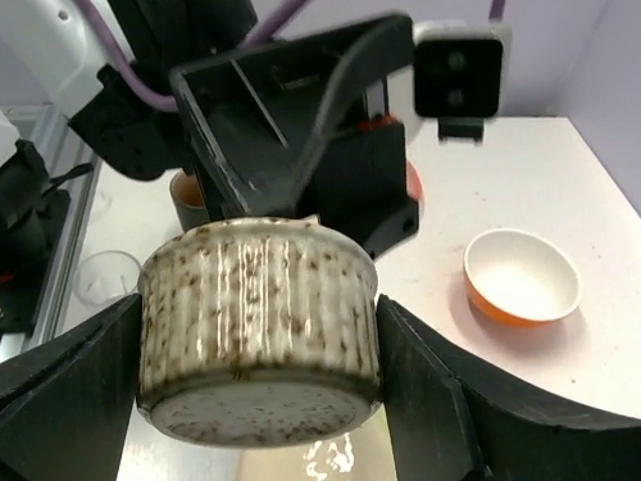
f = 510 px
Query: How far is the dark cup seen at [186, 195] from me, looking through this camera (mm)?
Result: 539 millimeters, roughly.
Query: Find the true width of the small speckled bowl seen at [260, 345]. (in mm)
Result: Around 58 millimeters across.
Query: Between the dark cup seen at [186, 195] and the small speckled bowl seen at [260, 345], how far is it (mm)?
Result: My estimate is 446 millimeters.
Query: What distance separates the small speckled bowl seen at [260, 345] from the camera (mm)?
Result: 110 millimeters, roughly.
